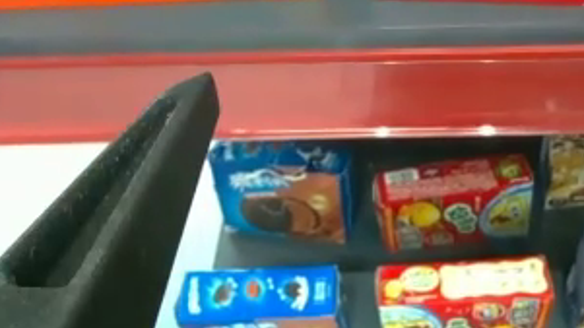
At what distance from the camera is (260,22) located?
295 mm

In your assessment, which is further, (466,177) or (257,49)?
(466,177)

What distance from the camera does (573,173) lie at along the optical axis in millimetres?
607

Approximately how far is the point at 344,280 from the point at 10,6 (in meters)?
0.420

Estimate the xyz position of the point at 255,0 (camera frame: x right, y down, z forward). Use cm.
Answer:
(-1.6, -7.7, 30.5)

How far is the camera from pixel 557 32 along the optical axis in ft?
0.858

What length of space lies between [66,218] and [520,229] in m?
0.594

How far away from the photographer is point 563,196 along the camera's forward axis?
634 millimetres

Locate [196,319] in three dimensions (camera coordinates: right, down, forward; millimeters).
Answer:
(-77, 132, 571)

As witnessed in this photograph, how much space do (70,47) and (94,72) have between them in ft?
0.055

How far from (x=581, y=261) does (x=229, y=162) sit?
338 mm

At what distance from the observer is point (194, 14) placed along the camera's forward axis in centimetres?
30.6

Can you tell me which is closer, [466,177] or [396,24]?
[396,24]

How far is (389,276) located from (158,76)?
32.5cm

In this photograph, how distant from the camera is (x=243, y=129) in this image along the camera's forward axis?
0.993 feet

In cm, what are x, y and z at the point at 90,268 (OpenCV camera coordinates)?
(-2.6, 1.4, 9.0)

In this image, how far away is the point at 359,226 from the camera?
67.6cm

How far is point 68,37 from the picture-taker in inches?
12.20

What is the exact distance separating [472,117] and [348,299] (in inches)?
15.23

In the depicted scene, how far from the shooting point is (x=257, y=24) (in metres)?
0.295

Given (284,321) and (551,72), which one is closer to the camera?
(551,72)
